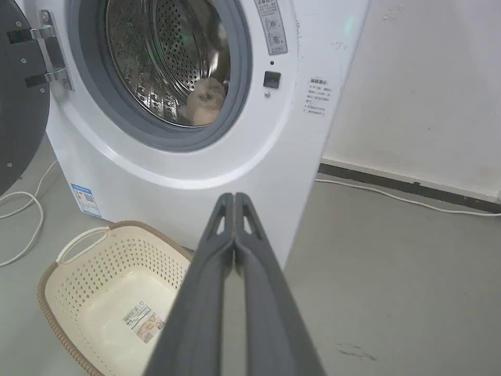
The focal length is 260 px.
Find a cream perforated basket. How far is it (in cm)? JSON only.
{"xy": [107, 291], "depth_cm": 60.0}
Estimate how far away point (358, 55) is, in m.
0.743
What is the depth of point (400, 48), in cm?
70.0
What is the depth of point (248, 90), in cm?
39.4
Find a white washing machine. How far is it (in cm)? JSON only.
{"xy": [160, 149], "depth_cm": 52.7}
